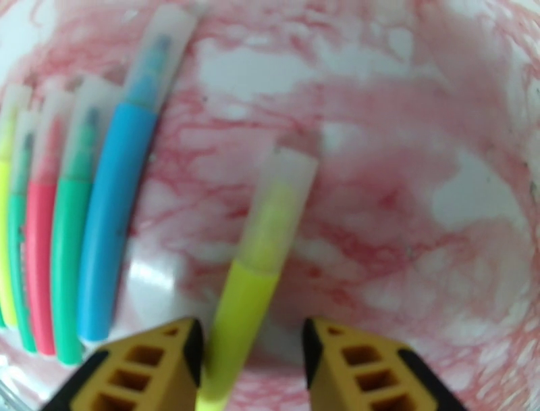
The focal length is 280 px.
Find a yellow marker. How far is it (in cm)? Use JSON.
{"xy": [283, 186], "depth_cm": 8.2}
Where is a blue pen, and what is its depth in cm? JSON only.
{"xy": [171, 28], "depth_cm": 8.5}
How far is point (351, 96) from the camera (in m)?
0.084
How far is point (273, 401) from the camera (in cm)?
9.8
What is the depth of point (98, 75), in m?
0.090
